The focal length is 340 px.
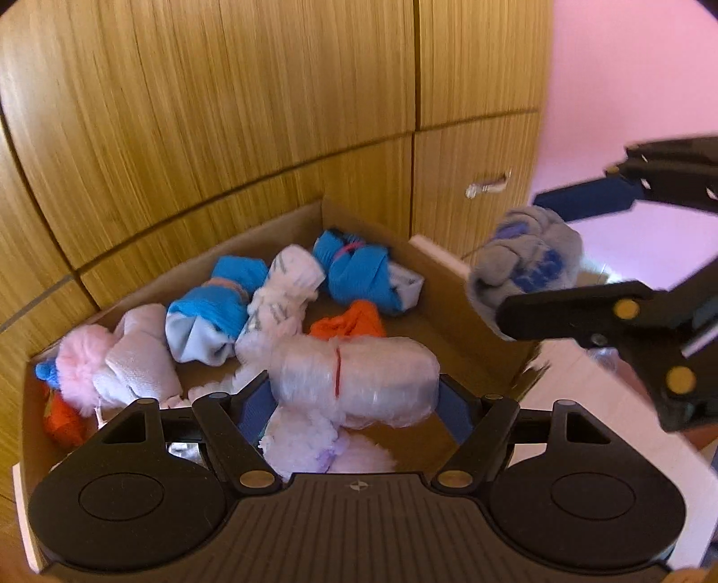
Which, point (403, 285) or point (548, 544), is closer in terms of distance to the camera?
point (548, 544)

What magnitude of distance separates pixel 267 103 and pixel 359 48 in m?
0.09

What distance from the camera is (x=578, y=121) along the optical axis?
40.5cm

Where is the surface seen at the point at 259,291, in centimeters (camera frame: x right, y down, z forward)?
(-6.6, -1.2, 22.0)

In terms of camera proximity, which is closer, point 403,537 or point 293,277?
point 403,537

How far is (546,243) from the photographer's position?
0.11 meters

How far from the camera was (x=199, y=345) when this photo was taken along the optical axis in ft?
0.67

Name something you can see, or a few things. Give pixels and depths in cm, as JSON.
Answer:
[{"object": "white counter", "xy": [624, 407], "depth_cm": 17.8}]

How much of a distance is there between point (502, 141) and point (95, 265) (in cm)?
50.4

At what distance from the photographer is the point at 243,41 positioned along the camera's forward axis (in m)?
0.17

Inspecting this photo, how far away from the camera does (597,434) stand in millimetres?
70

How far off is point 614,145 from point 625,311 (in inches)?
20.89

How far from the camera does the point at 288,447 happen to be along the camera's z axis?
0.445ft

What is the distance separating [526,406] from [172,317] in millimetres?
238

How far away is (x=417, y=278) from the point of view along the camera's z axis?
22.3 centimetres

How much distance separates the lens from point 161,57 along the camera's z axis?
0.465 feet

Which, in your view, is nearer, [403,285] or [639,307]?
[639,307]

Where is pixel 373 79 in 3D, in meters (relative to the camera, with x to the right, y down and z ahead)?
(0.013, -0.201, 0.244)
